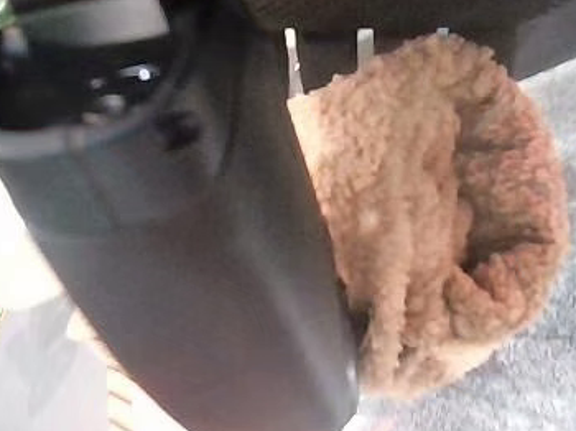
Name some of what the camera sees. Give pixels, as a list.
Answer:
- cloth (441,203)

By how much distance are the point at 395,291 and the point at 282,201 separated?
0.099 ft

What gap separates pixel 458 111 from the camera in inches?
3.23

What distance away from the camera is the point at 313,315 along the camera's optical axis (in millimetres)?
78

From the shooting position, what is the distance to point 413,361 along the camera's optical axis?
91mm

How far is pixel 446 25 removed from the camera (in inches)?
2.93

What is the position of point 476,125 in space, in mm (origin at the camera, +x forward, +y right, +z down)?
(84, 34, -16)

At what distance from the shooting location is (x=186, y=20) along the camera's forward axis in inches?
2.29

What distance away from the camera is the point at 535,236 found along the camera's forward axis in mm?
86

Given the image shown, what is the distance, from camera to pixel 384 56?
81 millimetres

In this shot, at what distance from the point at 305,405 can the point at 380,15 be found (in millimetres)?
63

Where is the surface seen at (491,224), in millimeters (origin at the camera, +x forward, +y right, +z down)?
(88, 38, 2)

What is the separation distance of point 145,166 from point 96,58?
0.66 inches

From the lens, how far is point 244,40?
6.3 cm

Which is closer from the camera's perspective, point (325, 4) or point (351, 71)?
point (325, 4)

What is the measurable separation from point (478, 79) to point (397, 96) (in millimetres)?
14
